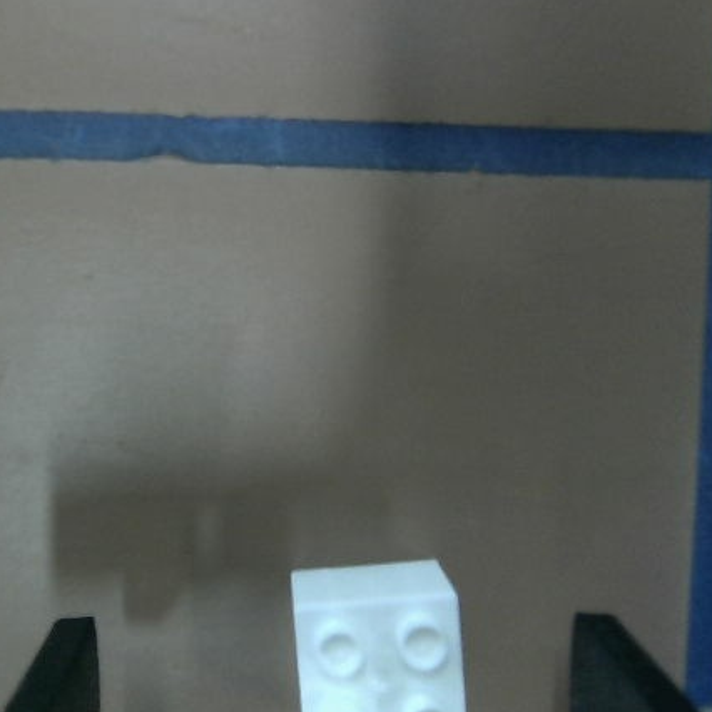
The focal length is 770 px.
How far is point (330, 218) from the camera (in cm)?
16.9
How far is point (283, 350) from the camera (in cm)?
17.1
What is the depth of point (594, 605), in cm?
17.5
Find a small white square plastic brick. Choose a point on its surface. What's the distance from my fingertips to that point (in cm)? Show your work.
Where the fingertips would meet: pixel (338, 623), depth ~ 16.0 cm
Small white square plastic brick: pixel (380, 656), depth ~ 15.2 cm
Forward = object depth - fingertip depth = 15.2 - 16.0 = -0.8 cm
Right of the fingertips ~ 0.8 cm
Down from the fingertips ~ 0.3 cm
Straight-line distance = sqrt(forward**2 + right**2 + down**2) = sqrt((-0.8)**2 + 0.8**2 + 0.3**2) = 1.2 cm
